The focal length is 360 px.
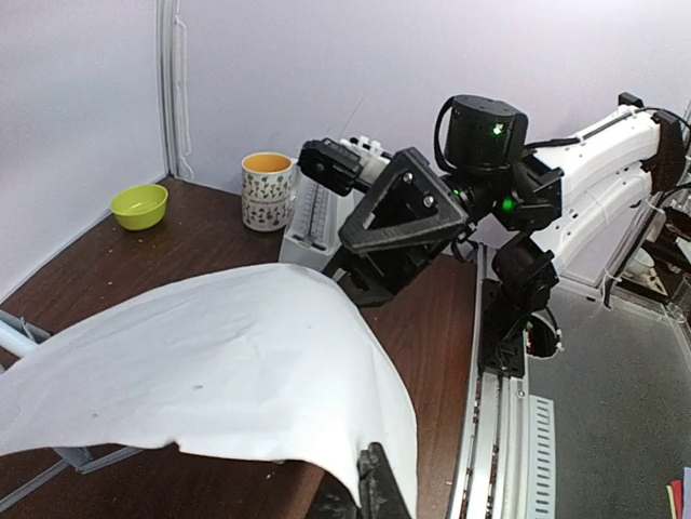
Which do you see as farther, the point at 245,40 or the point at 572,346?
the point at 245,40

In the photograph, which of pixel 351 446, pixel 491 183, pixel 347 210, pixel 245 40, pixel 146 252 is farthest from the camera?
pixel 245 40

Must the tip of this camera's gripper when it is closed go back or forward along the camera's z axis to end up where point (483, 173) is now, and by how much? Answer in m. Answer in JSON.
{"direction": "forward", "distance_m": 0.205}

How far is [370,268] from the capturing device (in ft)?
1.051

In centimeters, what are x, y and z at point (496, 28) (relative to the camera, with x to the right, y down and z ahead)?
(22.7, -38.8, 46.7)

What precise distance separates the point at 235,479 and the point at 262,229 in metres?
0.422

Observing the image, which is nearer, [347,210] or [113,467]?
[113,467]

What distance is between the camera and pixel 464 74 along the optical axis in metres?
0.529

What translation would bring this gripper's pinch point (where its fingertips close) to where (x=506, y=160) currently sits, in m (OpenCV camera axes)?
(0.135, -0.152, 0.205)

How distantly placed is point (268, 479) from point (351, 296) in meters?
0.204

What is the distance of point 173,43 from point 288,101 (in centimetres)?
30.6

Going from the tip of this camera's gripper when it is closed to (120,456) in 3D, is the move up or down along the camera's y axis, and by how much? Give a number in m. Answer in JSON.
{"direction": "down", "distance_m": 0.098}

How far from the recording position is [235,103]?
0.677m

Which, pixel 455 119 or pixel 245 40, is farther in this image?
pixel 245 40

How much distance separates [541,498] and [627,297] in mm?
546

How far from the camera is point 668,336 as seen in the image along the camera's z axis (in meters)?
0.566

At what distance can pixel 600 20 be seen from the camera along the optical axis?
0.394 metres

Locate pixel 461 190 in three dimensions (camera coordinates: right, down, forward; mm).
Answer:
(92, -69, 302)

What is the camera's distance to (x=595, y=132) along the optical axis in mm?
334

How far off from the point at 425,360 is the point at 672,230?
103.3cm

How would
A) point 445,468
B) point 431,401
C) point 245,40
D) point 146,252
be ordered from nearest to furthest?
1. point 445,468
2. point 431,401
3. point 146,252
4. point 245,40

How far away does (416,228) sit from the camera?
0.219m

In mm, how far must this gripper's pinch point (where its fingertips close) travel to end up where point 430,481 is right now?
308

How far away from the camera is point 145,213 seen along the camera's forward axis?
54.6 centimetres

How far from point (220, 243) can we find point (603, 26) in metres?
0.741

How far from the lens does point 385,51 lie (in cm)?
54.4

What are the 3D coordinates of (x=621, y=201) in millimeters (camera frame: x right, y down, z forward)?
(347, -89, 381)
